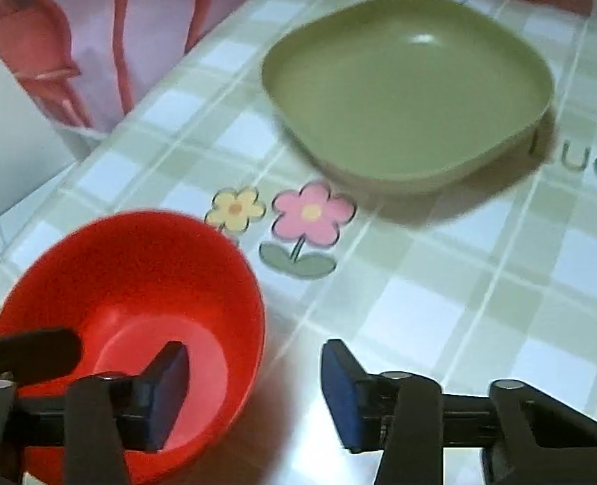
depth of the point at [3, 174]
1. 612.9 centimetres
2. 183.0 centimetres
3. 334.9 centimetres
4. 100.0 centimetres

4. 100.0 centimetres

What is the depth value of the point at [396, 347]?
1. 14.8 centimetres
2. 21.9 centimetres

2. 21.9 centimetres

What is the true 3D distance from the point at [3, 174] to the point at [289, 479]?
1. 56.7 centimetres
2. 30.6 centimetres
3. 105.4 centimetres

3. 105.4 centimetres

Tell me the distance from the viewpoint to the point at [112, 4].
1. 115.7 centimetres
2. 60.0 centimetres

2. 60.0 centimetres

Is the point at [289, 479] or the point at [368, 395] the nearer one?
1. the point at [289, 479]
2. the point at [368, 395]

2. the point at [368, 395]

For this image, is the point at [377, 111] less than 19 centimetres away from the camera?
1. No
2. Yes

1. No

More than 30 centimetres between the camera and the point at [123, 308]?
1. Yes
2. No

2. No

